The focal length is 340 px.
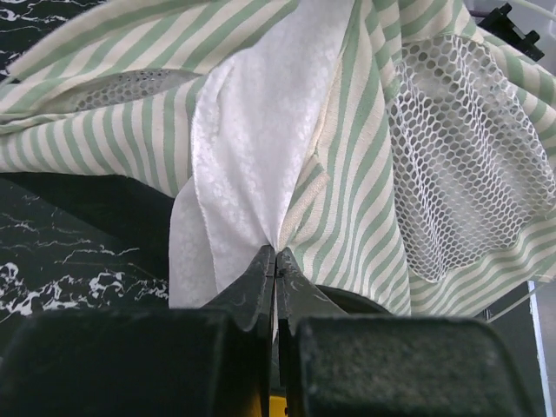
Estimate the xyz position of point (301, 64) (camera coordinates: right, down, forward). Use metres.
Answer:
(0.010, -0.068, 0.157)

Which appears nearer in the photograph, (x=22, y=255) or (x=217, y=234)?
(x=217, y=234)

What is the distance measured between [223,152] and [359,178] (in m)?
0.070

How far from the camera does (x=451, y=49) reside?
181 millimetres

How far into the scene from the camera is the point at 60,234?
43.9 cm

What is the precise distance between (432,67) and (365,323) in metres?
0.190

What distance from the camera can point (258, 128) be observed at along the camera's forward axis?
153mm

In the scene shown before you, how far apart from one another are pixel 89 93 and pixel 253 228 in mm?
125

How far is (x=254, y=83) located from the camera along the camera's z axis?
157 millimetres

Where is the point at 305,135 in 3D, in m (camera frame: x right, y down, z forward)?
(0.011, -0.033, 0.147)

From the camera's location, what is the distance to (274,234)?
0.453ft

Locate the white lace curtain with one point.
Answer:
(252, 130)

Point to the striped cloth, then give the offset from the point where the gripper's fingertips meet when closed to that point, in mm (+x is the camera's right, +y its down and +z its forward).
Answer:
(365,174), offset (46, -39, 25)

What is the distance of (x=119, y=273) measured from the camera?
0.425 metres

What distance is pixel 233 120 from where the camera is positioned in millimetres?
154

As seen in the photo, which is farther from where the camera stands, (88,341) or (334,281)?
(334,281)

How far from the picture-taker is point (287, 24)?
0.162 meters

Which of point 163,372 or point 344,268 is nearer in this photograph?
point 163,372

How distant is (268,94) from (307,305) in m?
0.106
